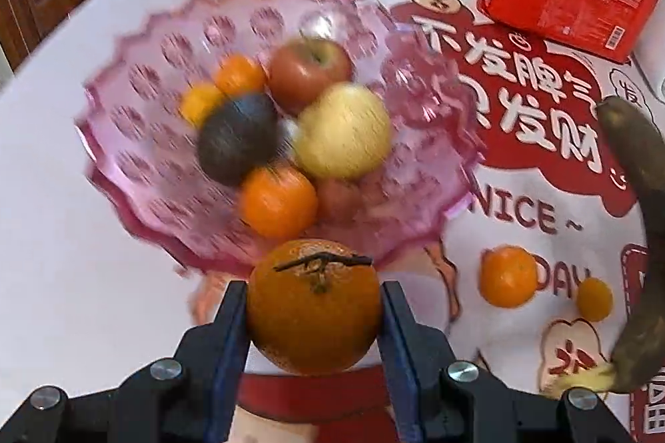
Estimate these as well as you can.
Shifting the pink bowl seen at (137, 137) onto where the tangerine seen at (278, 197) is means going, along the camera's axes, 10.1 cm right, 4.0 cm down and 3.4 cm back.
Sliding the orange seen at (311, 314) over to the avocado would move it in the image in this vertical direction: up.
from the camera's view, the pink bowl seen at (137, 137) is, relative to the orange seen at (311, 314), on the left.
